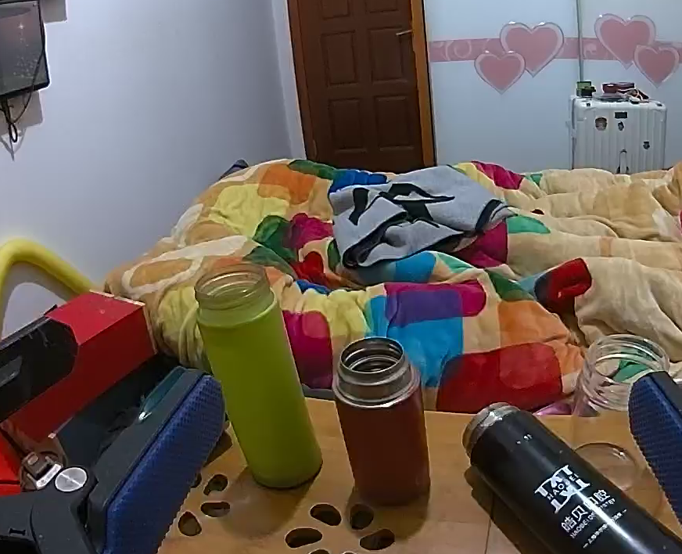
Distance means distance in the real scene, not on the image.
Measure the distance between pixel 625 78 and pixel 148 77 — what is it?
6.776 ft

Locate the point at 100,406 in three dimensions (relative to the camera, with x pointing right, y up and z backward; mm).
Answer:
(-373, -199, -657)

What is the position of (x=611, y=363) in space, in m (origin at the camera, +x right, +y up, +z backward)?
(0.184, -0.063, -0.294)

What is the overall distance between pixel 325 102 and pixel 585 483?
291.7 cm

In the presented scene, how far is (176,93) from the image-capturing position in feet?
6.421

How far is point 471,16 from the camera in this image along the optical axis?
188.3 centimetres

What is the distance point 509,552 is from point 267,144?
272.8cm

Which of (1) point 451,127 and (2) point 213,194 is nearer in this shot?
(2) point 213,194

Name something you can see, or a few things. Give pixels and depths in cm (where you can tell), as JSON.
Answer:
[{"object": "clear glass jar", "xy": [614, 388]}, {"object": "black flask", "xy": [583, 517], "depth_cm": 23.8}, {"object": "colourful quilt", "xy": [512, 271]}]

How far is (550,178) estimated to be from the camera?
116.4 cm

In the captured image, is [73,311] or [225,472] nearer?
[225,472]

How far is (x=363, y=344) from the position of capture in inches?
13.05

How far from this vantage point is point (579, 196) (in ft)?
3.308

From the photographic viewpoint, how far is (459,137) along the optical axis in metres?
2.164

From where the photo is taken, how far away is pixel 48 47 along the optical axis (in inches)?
49.58

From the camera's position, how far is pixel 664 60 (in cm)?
162.8

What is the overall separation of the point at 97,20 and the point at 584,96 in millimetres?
1879

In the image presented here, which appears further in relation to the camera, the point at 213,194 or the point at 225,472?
the point at 213,194
